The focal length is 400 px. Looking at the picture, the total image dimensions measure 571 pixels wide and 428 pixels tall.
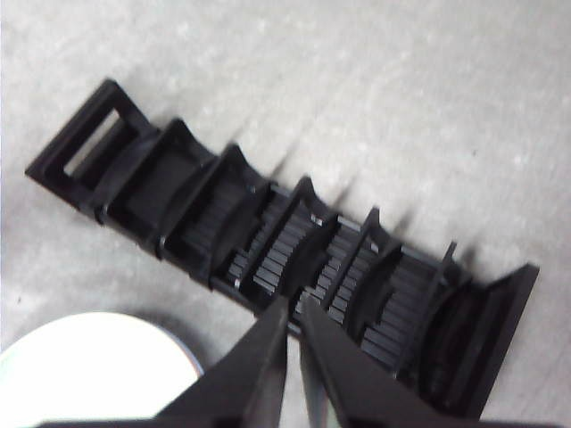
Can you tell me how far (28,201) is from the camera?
437 mm

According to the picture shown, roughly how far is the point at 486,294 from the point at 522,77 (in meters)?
0.246

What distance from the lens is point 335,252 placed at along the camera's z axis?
0.360 meters

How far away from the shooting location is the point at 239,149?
1.155ft

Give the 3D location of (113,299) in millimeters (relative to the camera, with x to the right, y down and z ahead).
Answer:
(-167, 81, 378)

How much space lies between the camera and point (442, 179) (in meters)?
0.381

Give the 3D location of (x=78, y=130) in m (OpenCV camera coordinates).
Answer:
(-0.193, -0.075, 0.366)

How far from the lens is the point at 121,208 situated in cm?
35.7

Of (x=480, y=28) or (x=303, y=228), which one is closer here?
(x=303, y=228)

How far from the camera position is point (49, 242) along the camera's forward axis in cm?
41.3

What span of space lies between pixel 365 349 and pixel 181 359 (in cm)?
14.7

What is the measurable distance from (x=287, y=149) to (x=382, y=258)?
160 mm

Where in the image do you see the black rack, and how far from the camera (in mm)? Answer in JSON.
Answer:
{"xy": [285, 245], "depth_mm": 350}

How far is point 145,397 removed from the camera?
1.093ft

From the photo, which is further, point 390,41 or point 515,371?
point 390,41

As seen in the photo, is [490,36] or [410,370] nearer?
[410,370]

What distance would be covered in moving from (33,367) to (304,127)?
1.102 ft

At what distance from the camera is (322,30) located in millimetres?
482
